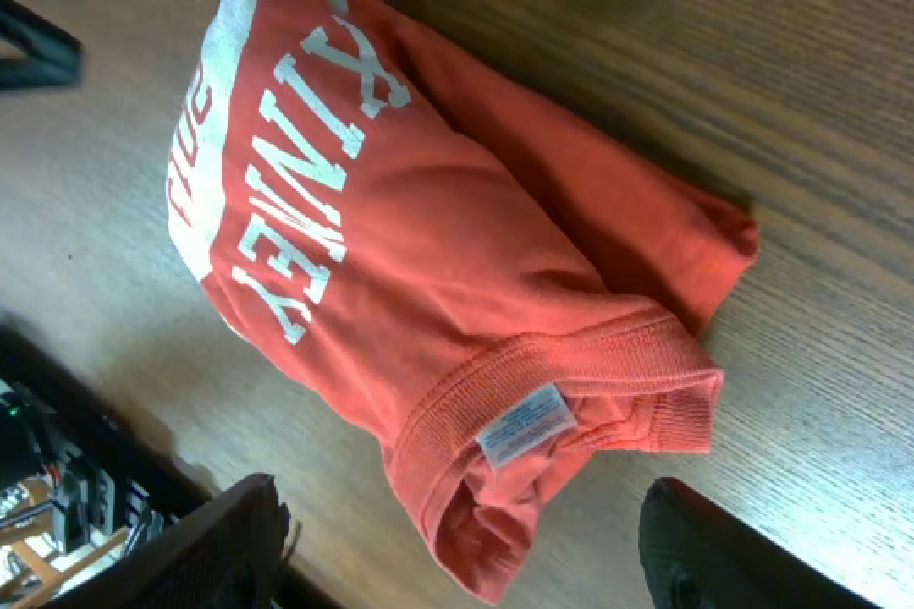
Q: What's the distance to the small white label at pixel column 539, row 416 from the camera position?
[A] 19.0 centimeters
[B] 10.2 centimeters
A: [A] 19.0 centimeters
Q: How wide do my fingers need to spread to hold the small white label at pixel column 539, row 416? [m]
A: 0.015 meters
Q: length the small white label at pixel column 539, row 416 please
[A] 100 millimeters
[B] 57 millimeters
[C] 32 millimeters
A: [C] 32 millimeters
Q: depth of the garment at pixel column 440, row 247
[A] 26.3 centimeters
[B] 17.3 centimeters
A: [B] 17.3 centimeters
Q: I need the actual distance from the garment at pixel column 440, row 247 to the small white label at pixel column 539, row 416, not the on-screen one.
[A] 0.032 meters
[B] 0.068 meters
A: [B] 0.068 meters
